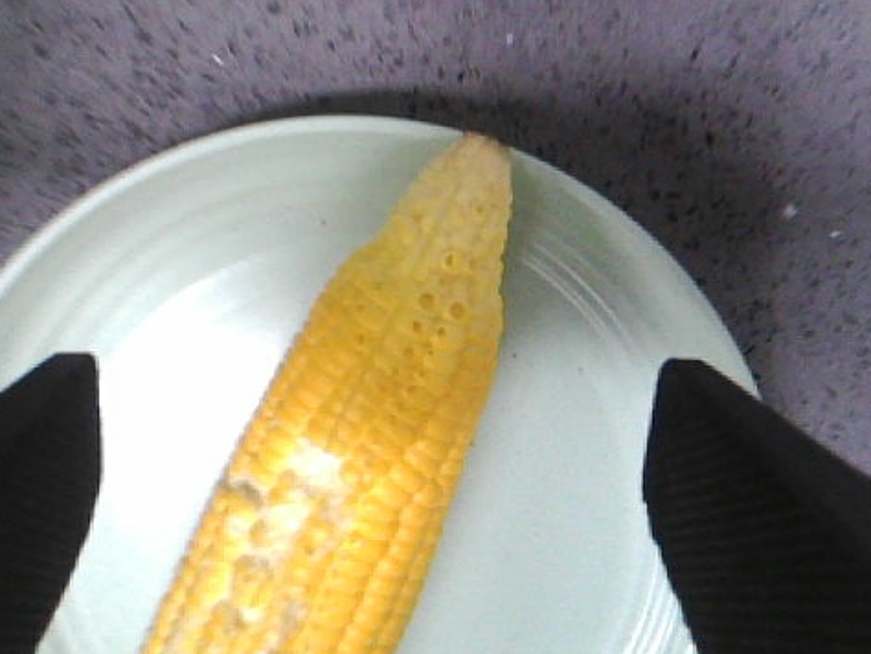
- In the wrist cam, what up/down offset separates the end effector's pointing axis from the cob at column 368, row 447 in meters? Format: JSON Use signs: + is down.
- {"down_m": 0.028}
- What is the projected distance from the fingertips to the cob at column 368, row 447 along the approach direction in meters? Format: JSON
- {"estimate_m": 0.036}
- sideways move needed to align with the cob at column 368, row 447 in meters? Format: JSON Positive means right.
- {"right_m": -0.001}
